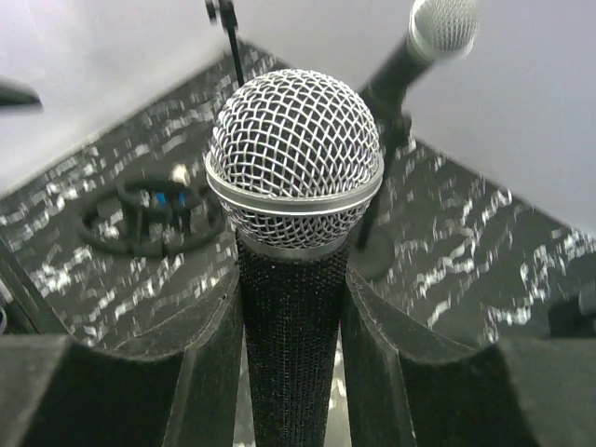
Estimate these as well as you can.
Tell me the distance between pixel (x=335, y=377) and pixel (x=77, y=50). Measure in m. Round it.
0.77 meters.
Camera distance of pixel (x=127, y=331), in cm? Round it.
57 centimeters.
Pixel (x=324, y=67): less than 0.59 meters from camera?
No.
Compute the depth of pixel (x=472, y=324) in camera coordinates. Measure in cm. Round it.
56 centimeters.
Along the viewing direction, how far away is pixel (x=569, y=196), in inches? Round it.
24 inches.
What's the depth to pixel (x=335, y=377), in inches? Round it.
21 inches.
